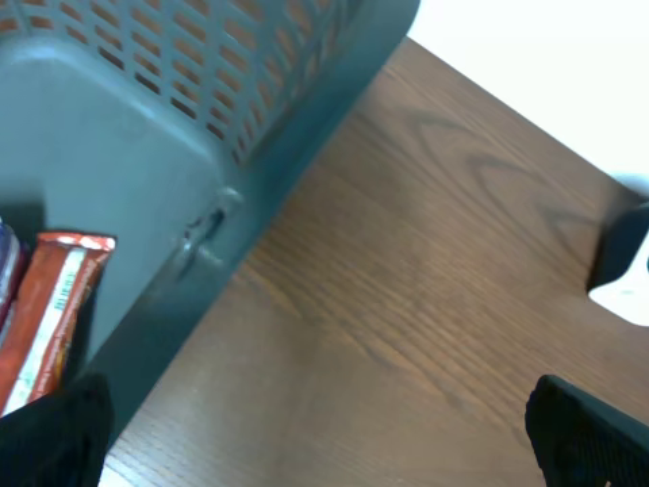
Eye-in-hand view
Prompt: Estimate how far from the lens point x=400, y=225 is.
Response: Approx. 454 millimetres

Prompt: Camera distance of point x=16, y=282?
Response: Approx. 294 millimetres

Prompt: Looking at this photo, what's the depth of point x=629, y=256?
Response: Approx. 460 millimetres

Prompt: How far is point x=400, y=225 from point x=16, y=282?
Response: Approx. 333 millimetres

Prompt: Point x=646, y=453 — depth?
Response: Approx. 64 millimetres

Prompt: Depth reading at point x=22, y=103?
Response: Approx. 349 millimetres

